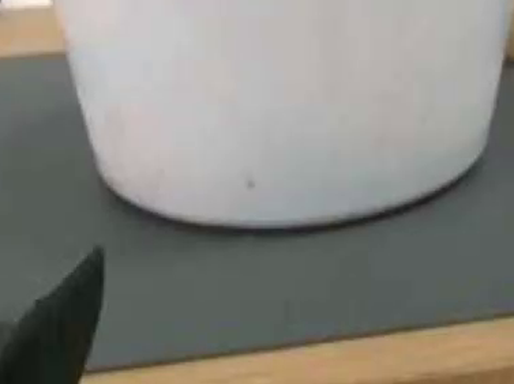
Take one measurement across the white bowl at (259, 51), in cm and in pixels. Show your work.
Physical span: about 18.5 cm
Endpoints: (71, 65), (506, 35)
Span in pixels = sqrt((506 - 71)^2 + (65 - 35)^2) = 436 px
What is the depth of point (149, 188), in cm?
28.5
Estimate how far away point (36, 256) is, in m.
0.272
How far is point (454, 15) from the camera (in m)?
0.253
